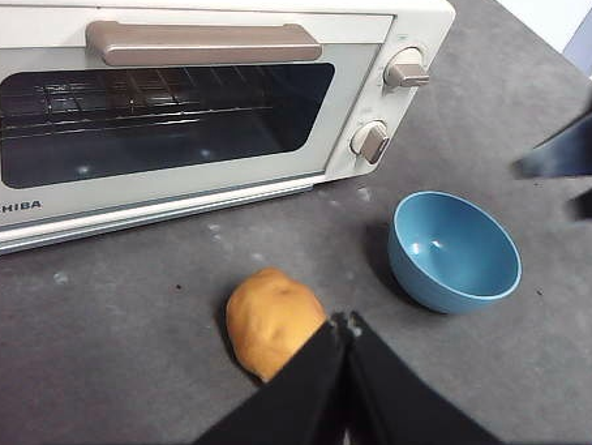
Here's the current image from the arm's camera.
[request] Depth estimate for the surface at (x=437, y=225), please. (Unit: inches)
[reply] 21.7 in.
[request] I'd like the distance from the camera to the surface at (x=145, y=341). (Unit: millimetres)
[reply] 421 mm.
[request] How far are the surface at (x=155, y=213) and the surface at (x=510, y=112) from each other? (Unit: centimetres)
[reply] 56.2 cm.
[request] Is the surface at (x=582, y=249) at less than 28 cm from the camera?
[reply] No.
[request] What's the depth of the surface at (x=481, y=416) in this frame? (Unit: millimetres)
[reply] 458 mm.
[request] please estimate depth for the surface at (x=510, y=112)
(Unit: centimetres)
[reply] 82.0 cm.
